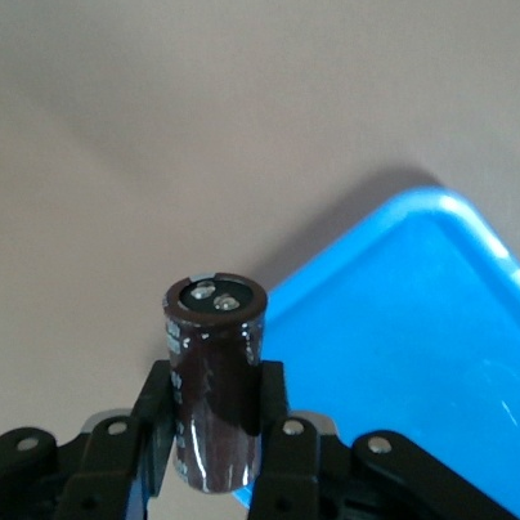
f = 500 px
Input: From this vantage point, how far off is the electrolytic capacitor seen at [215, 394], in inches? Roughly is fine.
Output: Approx. 5 in.
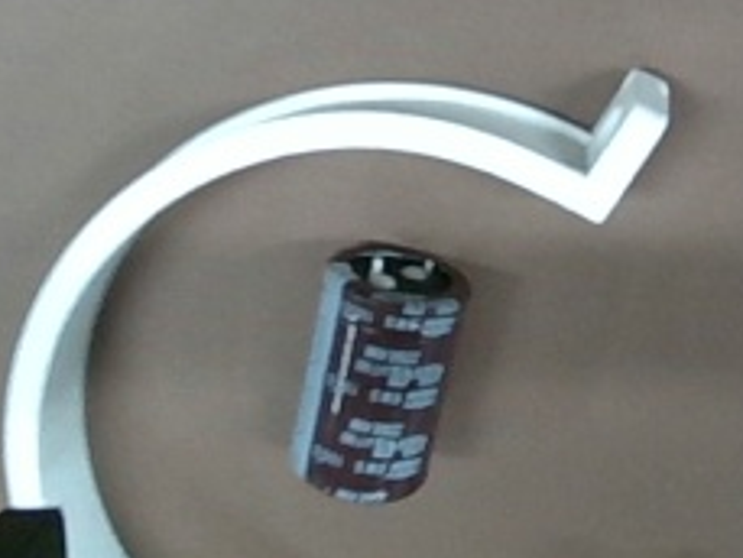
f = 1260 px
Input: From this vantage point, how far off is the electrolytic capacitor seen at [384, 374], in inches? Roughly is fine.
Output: Approx. 10 in.
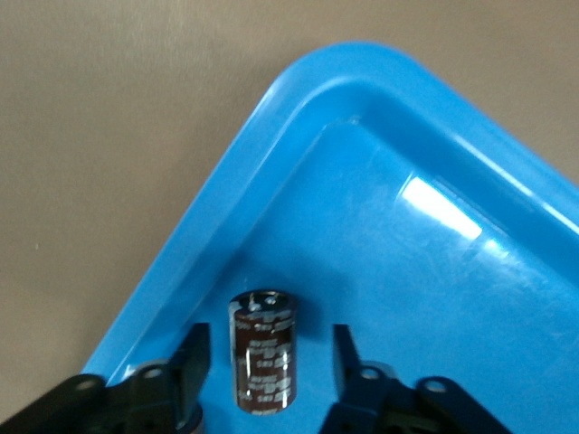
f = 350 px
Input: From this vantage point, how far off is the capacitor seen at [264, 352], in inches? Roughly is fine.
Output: Approx. 5 in.
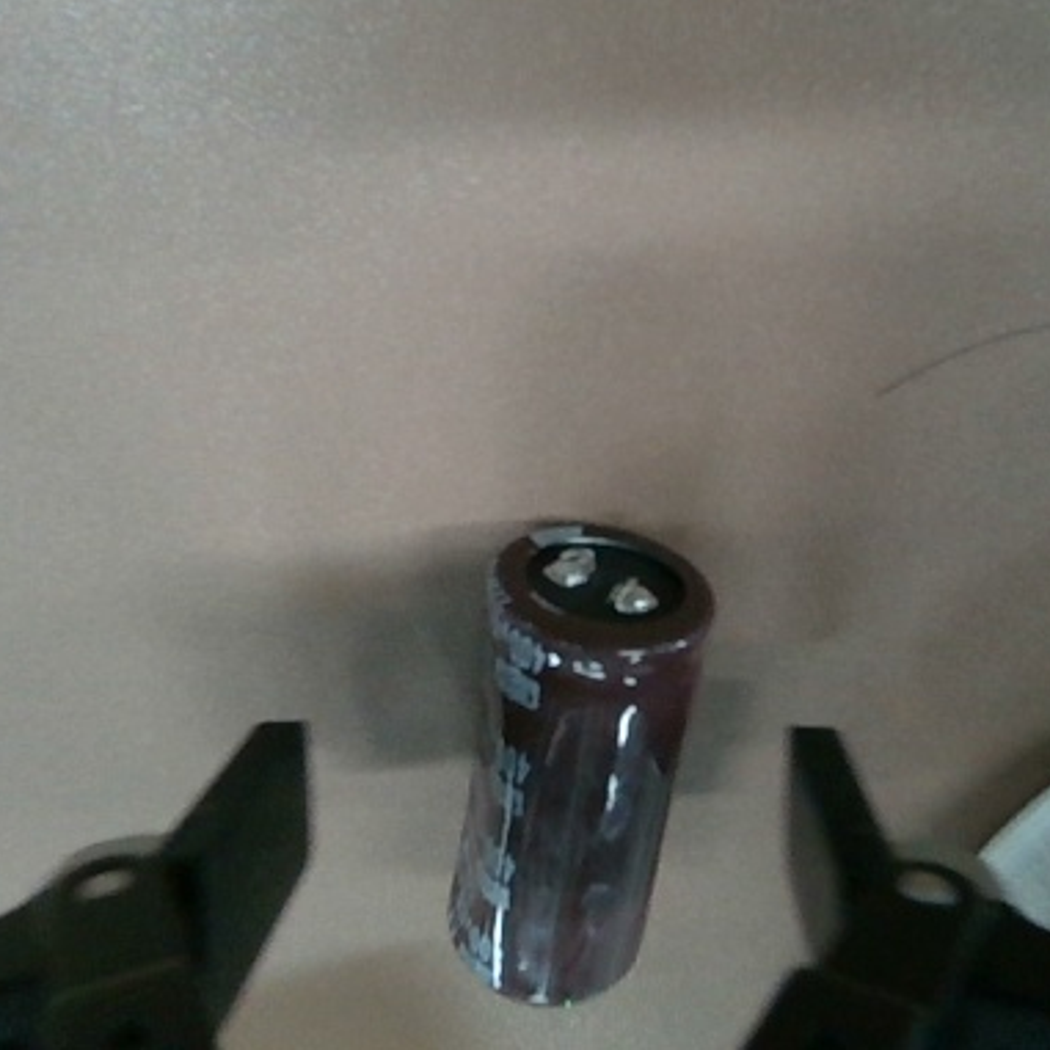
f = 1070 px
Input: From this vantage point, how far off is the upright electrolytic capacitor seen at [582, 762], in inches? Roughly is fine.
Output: Approx. 5 in.
